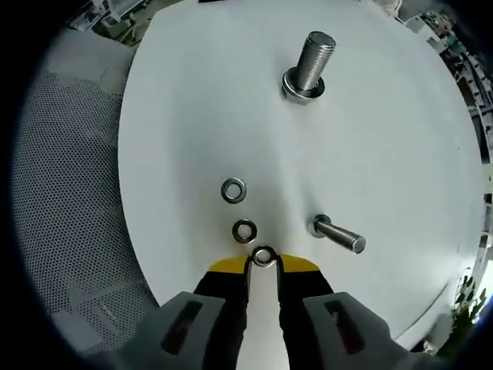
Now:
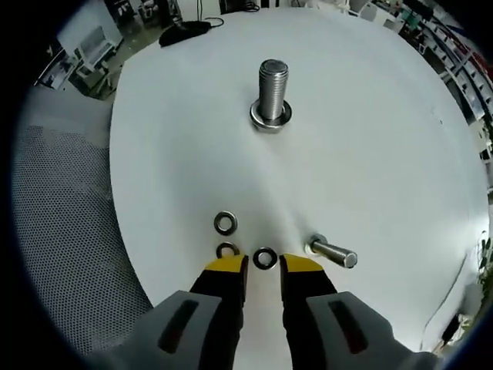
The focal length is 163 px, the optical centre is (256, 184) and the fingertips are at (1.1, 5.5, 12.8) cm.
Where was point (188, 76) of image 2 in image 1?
[223, 34]
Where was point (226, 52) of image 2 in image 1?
[270, 20]
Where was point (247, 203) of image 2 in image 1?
[260, 173]
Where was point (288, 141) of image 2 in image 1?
[314, 115]
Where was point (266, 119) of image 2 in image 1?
[298, 89]
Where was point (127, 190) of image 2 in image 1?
[135, 139]
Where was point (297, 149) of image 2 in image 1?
[322, 127]
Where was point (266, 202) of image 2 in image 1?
[280, 175]
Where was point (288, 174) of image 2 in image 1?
[307, 150]
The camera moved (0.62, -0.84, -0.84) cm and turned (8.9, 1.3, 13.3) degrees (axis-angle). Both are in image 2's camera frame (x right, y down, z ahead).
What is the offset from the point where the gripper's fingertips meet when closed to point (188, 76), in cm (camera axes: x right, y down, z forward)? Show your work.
Match in image 1: (223, 34)
Lens distortion: too large to triangulate
Estimated depth ≈ 17.1 cm
Right of the camera ≈ -9.2 cm
Down from the camera ≈ -14.7 cm
From the fingertips = (right, down, depth) - fingertips = (-9.2, -14.7, 17.1) - (1.1, 5.5, 12.8) = (-10.3, -20.2, 4.3) cm
Would closing now pinch that exact spot? no
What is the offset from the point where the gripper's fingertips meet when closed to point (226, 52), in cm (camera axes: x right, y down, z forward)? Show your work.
Match in image 1: (270, 20)
Lens distortion: too large to triangulate
Estimated depth ≈ 18.2 cm
Right of the camera ≈ -4.4 cm
Down from the camera ≈ -20.0 cm
From the fingertips = (right, down, depth) - fingertips = (-4.4, -20.0, 18.2) - (1.1, 5.5, 12.8) = (-5.5, -25.5, 5.4) cm
Would closing now pinch that exact spot? no
